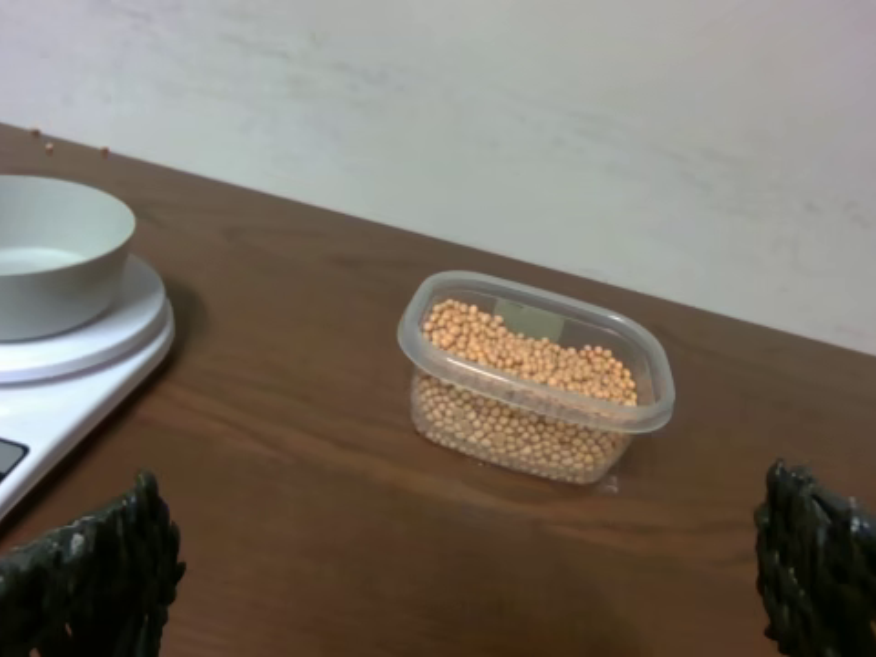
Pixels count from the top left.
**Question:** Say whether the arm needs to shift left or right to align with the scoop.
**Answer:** Left

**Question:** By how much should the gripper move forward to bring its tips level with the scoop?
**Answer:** About 258 millimeters

